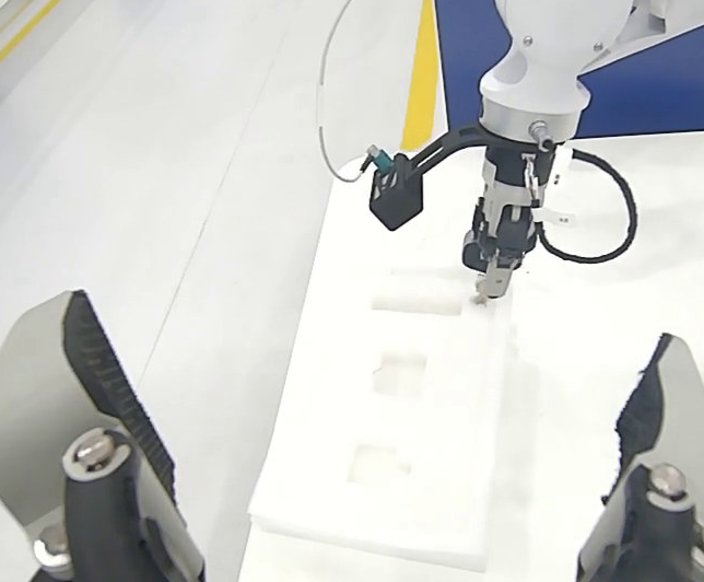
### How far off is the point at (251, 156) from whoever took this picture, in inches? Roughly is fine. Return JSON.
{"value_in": 75}

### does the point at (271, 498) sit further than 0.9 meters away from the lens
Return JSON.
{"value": false}

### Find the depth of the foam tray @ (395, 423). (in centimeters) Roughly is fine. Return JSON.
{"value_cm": 47}

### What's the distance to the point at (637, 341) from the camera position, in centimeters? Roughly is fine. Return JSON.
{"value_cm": 50}

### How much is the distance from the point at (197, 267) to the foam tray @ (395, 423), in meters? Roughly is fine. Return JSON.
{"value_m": 1.26}

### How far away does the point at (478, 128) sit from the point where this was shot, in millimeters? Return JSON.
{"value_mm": 399}

